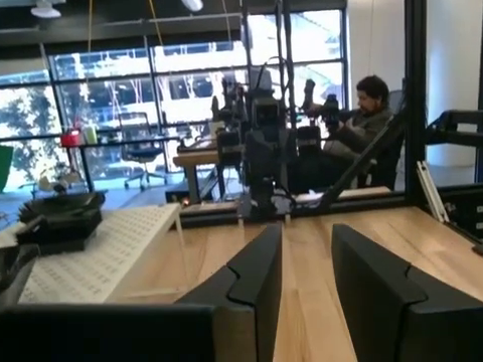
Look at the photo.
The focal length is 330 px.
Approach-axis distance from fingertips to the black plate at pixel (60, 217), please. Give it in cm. About 22.2 centimetres.
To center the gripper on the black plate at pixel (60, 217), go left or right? Left.
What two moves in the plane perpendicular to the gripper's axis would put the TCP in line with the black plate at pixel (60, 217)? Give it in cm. Left 24.9 centimetres; down 9.9 centimetres.
